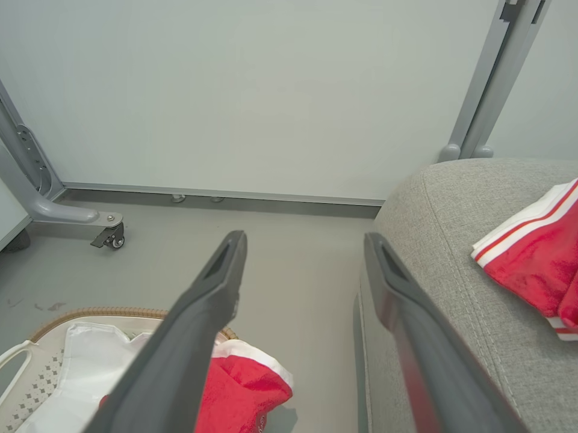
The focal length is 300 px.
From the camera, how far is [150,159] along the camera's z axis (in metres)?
0.702

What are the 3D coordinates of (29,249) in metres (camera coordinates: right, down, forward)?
(-0.626, 0.081, 0.702)

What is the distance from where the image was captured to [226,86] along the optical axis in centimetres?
57.8

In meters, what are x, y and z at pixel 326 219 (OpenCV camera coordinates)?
(0.100, 0.008, 0.781)

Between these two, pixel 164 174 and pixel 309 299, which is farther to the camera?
pixel 164 174

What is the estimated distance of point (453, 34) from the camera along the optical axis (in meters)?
0.488

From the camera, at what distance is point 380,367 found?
313 mm

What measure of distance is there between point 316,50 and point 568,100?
487mm

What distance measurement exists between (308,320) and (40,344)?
0.410 m

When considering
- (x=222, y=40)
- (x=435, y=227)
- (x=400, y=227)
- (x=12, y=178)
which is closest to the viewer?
(x=435, y=227)

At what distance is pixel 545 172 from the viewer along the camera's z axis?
0.315 meters

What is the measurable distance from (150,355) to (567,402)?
0.225 meters

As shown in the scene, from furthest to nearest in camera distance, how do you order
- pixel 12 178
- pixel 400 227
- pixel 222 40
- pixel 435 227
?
pixel 12 178
pixel 222 40
pixel 400 227
pixel 435 227

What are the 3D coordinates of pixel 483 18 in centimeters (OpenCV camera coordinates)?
(32.1, -32.8, 46.8)

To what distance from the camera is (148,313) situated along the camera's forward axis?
1.341 feet

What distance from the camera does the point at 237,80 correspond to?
569 millimetres

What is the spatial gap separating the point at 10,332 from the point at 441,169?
0.790 meters

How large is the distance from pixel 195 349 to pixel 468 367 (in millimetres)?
60

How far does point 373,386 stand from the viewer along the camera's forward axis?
1.090 ft

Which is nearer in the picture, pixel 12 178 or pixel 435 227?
pixel 435 227

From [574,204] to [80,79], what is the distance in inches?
31.25

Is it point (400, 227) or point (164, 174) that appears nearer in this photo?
point (400, 227)

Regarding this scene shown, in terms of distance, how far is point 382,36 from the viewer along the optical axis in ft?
1.641
